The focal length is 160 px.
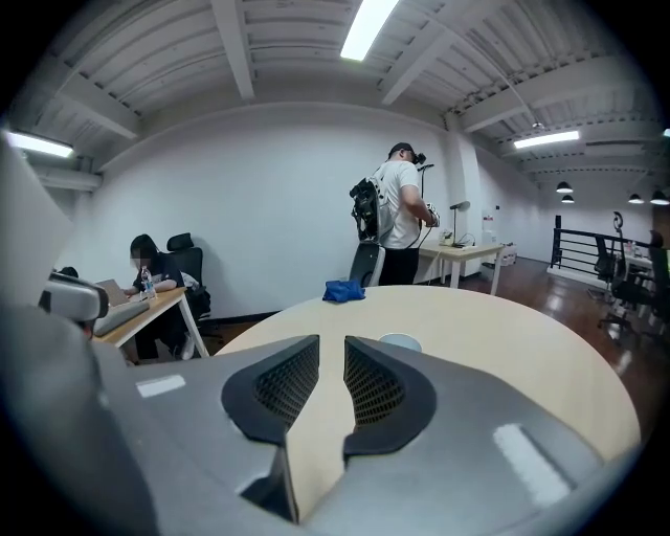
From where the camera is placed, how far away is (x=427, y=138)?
1769 mm

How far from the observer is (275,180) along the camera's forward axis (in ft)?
4.944

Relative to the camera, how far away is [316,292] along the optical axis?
1849 millimetres

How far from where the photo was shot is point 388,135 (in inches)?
64.91

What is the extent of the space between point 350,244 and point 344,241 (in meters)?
0.074

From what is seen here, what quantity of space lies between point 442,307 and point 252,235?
1.726 m

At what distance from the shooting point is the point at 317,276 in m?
1.816

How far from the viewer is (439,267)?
2244 mm

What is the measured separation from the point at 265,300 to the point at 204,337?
2.720 feet

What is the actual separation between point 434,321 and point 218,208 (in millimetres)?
2005

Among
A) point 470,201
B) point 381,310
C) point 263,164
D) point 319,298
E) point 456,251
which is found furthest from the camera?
point 470,201

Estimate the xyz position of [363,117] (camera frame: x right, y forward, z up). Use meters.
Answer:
(0.351, 1.534, 1.802)

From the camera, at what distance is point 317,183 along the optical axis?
5.280 ft

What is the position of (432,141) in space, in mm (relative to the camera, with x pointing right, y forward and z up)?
(1461, 1796, 1815)

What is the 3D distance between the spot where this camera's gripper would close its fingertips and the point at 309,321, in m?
0.400

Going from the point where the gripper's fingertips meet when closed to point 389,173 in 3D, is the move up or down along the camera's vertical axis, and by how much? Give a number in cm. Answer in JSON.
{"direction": "up", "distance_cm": 64.7}

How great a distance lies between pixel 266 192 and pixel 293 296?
120.9 centimetres

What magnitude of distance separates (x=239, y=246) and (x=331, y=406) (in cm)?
175.2

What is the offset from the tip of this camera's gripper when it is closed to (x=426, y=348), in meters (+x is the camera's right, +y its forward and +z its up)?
(0.217, 0.202, -0.145)

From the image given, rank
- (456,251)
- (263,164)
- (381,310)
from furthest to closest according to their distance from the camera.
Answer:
(263,164) > (456,251) > (381,310)

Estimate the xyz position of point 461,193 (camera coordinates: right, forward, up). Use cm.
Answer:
(188.1, 188.1, 104.1)

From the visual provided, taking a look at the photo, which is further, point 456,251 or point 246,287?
point 246,287

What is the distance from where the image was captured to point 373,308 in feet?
1.718

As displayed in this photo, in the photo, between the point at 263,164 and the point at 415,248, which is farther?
the point at 263,164

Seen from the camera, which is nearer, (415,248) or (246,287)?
(415,248)

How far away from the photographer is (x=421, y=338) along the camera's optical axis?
34.2 cm

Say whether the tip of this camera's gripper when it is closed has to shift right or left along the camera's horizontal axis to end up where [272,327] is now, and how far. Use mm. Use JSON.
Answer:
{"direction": "left", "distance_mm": 191}
